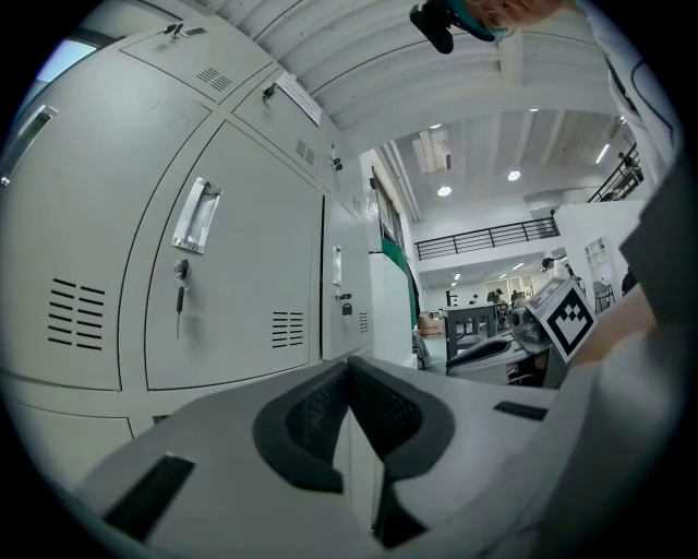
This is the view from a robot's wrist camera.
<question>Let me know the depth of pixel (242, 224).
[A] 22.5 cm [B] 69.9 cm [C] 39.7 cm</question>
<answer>[A]</answer>
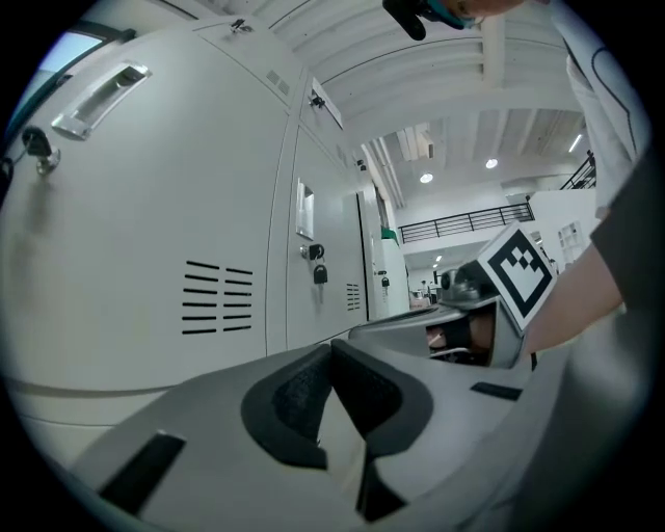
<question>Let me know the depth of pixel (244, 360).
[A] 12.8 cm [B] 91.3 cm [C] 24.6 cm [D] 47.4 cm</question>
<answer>[A]</answer>
